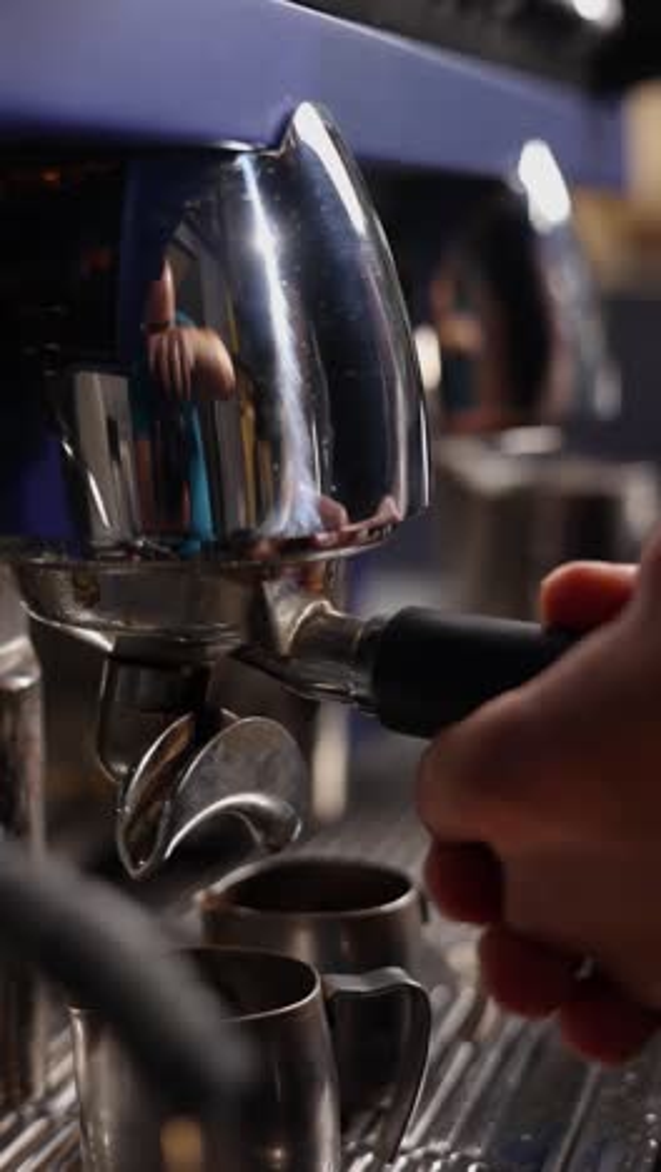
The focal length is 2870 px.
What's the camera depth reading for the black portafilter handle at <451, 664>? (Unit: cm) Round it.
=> 73 cm
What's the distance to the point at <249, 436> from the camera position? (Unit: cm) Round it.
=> 72 cm
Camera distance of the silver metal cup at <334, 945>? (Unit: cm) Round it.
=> 87 cm
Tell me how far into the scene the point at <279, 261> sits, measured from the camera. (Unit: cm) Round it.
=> 73 cm
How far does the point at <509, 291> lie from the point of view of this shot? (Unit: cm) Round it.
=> 118 cm
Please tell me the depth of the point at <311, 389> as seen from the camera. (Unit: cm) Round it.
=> 73 cm
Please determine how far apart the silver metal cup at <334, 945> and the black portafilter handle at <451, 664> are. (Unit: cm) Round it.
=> 16 cm
